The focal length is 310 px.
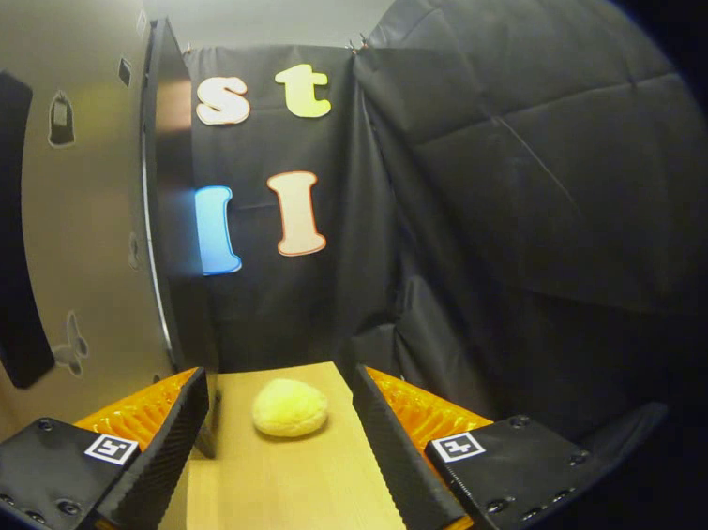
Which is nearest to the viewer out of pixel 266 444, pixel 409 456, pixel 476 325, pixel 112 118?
pixel 409 456

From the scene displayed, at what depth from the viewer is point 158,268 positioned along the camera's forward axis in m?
0.325

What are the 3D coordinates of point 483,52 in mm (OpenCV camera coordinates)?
(291, -443, 405)

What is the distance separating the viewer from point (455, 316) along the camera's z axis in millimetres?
788

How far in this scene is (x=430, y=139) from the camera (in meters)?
0.659

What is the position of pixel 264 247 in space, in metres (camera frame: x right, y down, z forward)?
(-0.264, -0.058, 0.865)

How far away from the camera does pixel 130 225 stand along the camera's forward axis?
0.266 metres

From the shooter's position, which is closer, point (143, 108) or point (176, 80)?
point (143, 108)

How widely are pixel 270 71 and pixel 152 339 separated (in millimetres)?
1008

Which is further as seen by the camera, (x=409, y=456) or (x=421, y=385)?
(x=421, y=385)

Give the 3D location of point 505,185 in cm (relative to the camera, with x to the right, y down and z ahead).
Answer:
(29.7, -15.8, 50.2)

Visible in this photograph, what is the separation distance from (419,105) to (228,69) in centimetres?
66.0

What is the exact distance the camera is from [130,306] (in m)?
0.253

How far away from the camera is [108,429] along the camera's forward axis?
63mm

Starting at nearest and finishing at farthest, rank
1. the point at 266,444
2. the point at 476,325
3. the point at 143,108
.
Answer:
the point at 143,108
the point at 266,444
the point at 476,325

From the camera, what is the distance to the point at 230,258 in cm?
80.3

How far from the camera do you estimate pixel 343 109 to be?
0.912 m

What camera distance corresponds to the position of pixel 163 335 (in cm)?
34.2

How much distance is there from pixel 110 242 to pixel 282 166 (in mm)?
721

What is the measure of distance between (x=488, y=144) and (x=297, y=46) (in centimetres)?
86.2

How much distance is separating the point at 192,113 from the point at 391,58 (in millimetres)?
642

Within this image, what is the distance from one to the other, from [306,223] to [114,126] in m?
0.709

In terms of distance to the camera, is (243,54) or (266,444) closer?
(266,444)
